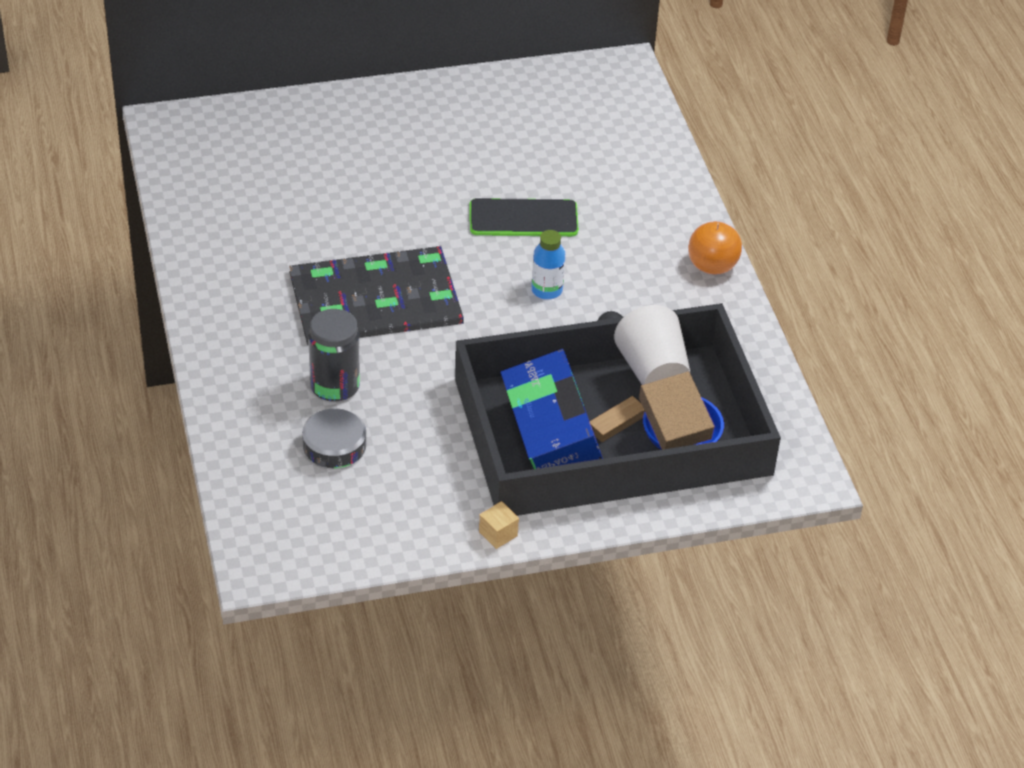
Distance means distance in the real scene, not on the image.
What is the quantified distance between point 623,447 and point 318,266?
0.541 metres

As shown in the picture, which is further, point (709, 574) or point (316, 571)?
point (709, 574)

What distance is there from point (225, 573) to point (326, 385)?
1.061 feet

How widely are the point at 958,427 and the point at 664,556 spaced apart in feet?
2.016

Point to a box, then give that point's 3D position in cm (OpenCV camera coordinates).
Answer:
[676, 411], at (21.7, 3.6, 298.8)

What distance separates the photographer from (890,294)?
419.8cm

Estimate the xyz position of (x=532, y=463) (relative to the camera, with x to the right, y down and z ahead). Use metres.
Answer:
(0.027, 0.104, 2.954)

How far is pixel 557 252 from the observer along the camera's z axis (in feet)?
10.487

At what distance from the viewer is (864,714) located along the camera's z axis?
353.0 centimetres

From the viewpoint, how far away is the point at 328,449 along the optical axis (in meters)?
2.983

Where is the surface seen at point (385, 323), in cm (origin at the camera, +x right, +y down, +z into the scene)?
(-17.8, -8.5, 318.4)

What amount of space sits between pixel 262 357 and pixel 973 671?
1.269 meters

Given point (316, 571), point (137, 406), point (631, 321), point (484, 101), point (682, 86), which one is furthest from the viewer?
point (682, 86)

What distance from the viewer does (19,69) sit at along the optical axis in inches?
179.49

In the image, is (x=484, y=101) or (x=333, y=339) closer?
(x=333, y=339)

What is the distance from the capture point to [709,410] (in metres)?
3.064

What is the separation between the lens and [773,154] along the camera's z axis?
14.652 feet

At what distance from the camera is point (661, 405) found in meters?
2.992

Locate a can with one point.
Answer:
(334,438)
